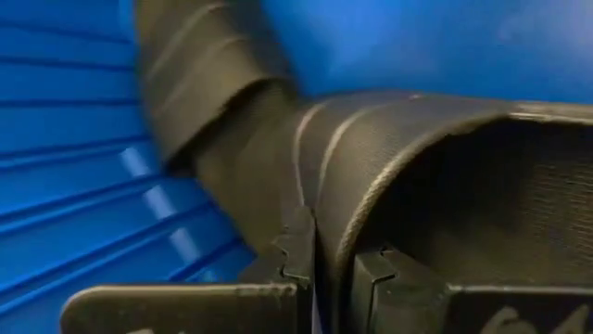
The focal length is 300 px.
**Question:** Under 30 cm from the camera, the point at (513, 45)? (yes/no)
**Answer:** yes

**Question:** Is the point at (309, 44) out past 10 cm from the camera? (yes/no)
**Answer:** yes

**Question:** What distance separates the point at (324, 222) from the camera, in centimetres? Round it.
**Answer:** 9 cm

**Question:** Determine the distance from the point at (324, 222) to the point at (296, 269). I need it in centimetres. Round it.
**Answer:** 3 cm

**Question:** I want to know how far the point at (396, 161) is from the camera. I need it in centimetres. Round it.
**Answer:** 7 cm

